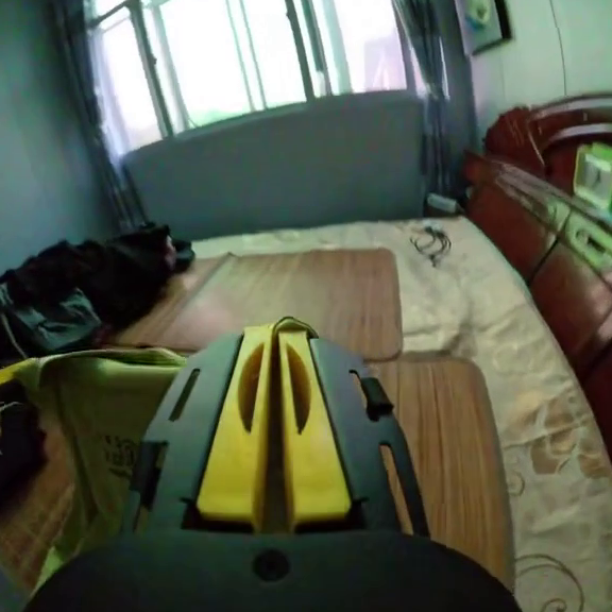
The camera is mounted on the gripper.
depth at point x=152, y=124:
207 centimetres
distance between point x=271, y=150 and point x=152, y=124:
110 centimetres
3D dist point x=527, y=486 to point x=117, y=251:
139 centimetres
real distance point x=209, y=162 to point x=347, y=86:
117 centimetres
